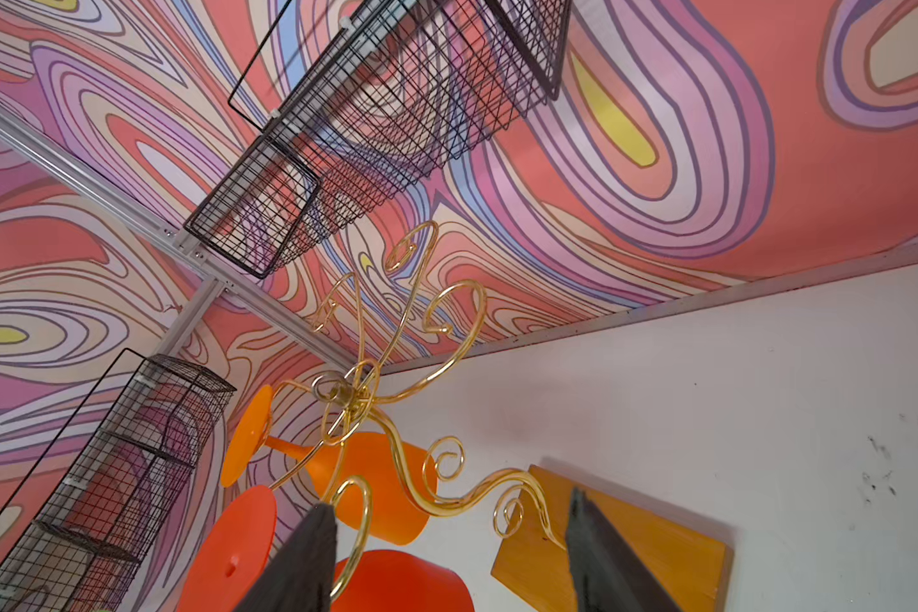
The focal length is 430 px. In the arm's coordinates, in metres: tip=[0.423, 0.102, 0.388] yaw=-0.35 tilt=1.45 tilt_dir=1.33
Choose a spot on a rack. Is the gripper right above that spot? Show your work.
Rack: pixel (440, 63)
Spot straight below the gripper: below the image
Gap right in the image ≈ -0.005 m
Gap up in the image ≈ 0.426 m
Image right, in the arm's axes = (cos(yaw), sin(yaw)) = (cos(-0.35), sin(-0.35)) = (0.939, -0.343)
Image up, in the arm's axes = (-sin(yaw), cos(yaw)) = (0.343, 0.939)
Move = gap right * image right + gap up * image up = -0.005 * (0.939, -0.343) + 0.426 * (0.343, 0.939) = (0.141, 0.402) m
Target = tip + move = (0.423, 0.102) + (0.141, 0.402) = (0.564, 0.504) m
Distance to move = sqrt(0.141^2 + 0.402^2) = 0.426 m
Lined up (within 0.02 m)? 0.426 >= 0.02, so no
